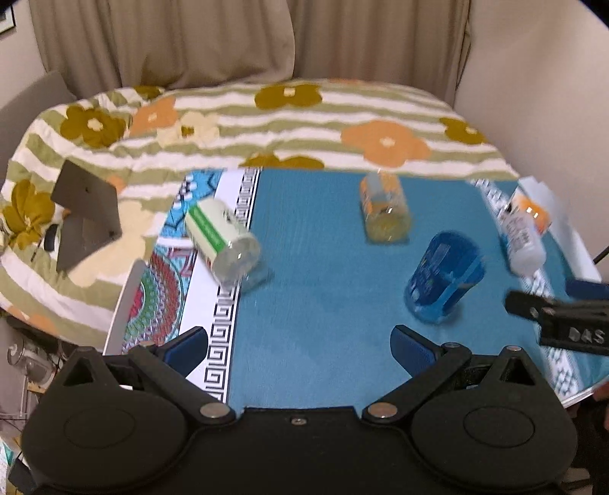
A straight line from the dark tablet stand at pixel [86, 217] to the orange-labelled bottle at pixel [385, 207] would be 63.8 cm long.
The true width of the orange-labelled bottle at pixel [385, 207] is 5.5 cm.
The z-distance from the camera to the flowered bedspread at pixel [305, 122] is 86.8 cm.
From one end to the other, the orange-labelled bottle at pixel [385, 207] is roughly 9.2 cm.
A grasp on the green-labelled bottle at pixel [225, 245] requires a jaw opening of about 5.6 cm.
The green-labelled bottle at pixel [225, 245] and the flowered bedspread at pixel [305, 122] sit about 75.3 cm from each other.
